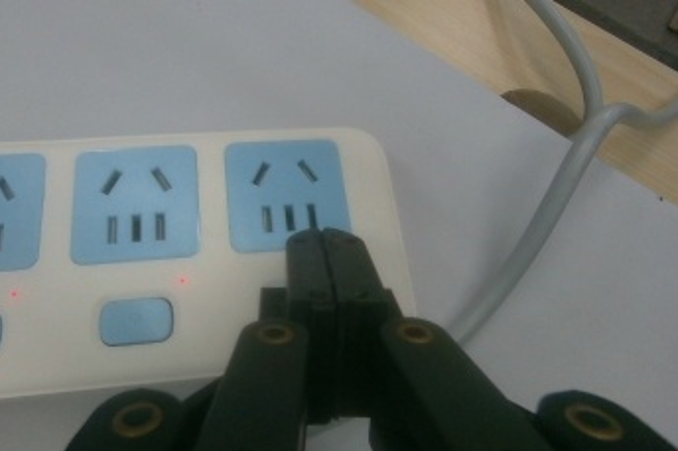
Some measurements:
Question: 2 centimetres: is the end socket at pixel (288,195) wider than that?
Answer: yes

